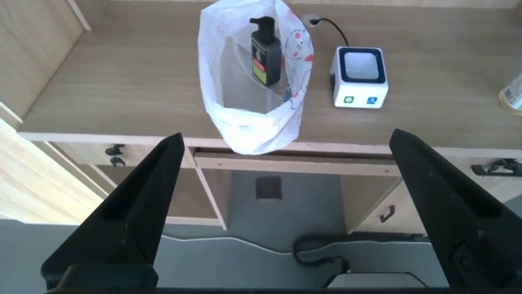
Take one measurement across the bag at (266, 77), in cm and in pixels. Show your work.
Physical size ≈ 19.4 cm
Edges: (200, 77), (309, 77)
Size in pixels = 309 − 200 = 109 px
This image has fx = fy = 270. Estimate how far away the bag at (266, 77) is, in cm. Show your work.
Distance from the camera = focal length × physical size ÷ size in pixels = 270 × 19.4 ÷ 109 = 48.1 cm
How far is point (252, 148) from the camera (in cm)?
46.8
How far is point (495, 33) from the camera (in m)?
0.693
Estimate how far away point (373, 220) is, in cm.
90.9
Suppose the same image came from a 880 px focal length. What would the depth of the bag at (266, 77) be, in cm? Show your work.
Distance from the camera = focal length × physical size ÷ size in pixels = 880 × 19.4 ÷ 109 = 156.6 cm
